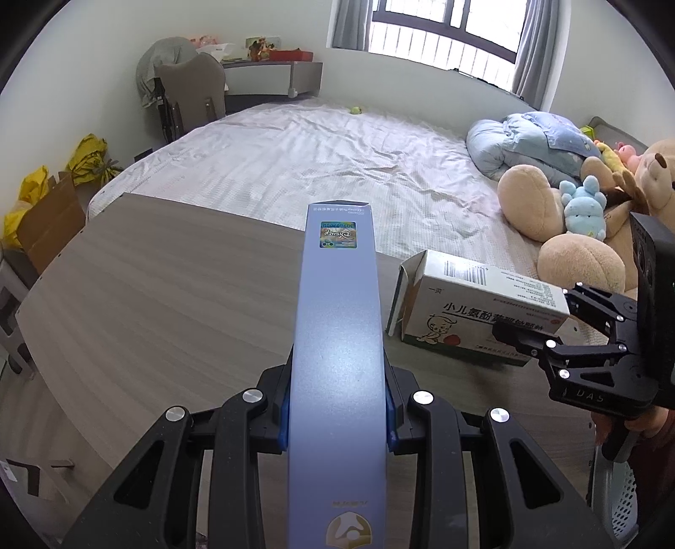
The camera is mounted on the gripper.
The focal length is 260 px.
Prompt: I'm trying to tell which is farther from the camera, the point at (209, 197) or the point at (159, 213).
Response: the point at (209, 197)

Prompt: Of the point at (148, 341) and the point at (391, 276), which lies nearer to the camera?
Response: the point at (148, 341)

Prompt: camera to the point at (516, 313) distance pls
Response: 152 mm

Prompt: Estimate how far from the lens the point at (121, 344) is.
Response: 173 mm

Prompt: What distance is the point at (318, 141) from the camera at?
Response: 770 mm

